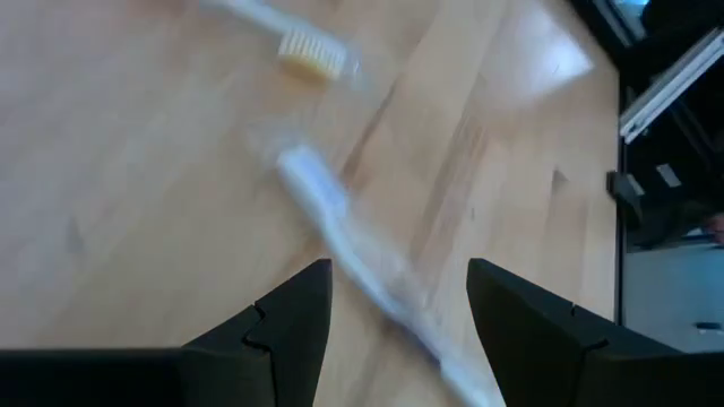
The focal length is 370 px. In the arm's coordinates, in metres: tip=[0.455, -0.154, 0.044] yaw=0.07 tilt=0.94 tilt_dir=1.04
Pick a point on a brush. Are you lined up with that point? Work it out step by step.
Brush: pixel (373, 266)
Going straight down, the gripper lands at: (323, 289)
Error right in the image ≈ 0.024 m
Error up in the image ≈ 0.011 m
Image right, in the arm's axes = (cos(yaw), sin(yaw)) = (cos(0.07), sin(0.07)) = (0.998, 0.070)
Image up, in the arm's axes = (-sin(yaw), cos(yaw)) = (-0.070, 0.998)
Move = error right × image right + error up × image up = 0.024 × (0.998, 0.070) + 0.011 × (-0.070, 0.998) = (0.023, 0.013) m
New position = tip + move = (0.455, -0.154) + (0.023, 0.013) = (0.478, -0.141) m
Distance to move = √(0.023² + 0.013²) = 0.026 m
Lined up (within 0.02 m)? 0.026 ≥ 0.02, so no
